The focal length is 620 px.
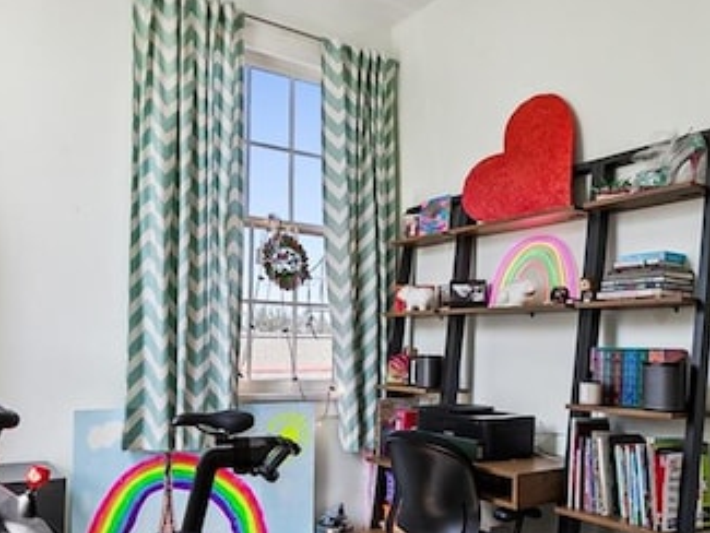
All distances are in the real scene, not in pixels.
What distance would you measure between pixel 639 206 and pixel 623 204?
9cm

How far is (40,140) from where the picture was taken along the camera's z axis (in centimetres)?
270

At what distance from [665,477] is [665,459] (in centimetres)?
6

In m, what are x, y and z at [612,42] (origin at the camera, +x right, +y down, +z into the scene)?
(1.06, -0.92, 2.83)

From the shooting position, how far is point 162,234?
282 cm

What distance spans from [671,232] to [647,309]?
30 cm

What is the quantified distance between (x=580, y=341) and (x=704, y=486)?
2.21ft

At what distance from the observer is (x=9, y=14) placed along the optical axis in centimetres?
270

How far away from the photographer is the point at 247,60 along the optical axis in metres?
3.40

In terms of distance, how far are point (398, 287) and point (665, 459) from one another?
1651mm

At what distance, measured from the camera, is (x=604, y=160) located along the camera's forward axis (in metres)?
2.70

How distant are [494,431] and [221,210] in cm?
162

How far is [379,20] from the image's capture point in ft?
12.7

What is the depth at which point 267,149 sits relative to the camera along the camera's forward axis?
3.45 metres

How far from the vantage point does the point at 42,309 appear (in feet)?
8.57

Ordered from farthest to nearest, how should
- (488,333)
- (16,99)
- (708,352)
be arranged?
(488,333), (16,99), (708,352)

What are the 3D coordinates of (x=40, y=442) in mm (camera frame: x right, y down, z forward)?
(-1368, 763, 2507)

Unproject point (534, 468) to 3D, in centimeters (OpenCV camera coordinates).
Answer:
(71, 82, 247)

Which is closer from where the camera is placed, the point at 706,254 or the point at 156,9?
the point at 706,254

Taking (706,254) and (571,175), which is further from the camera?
(571,175)

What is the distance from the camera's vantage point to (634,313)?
2.55 m

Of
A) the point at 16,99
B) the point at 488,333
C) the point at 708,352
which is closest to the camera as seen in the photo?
the point at 708,352

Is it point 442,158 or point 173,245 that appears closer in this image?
point 173,245
